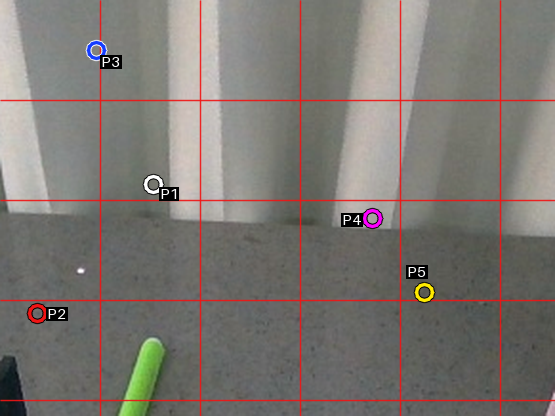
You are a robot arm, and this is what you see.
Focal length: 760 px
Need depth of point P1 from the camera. 27.4 inches
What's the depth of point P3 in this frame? 24.3 inches
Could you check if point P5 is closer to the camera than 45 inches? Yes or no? yes
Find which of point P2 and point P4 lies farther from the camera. point P4
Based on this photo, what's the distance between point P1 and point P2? 7.6 inches
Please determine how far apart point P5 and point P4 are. 4.0 inches
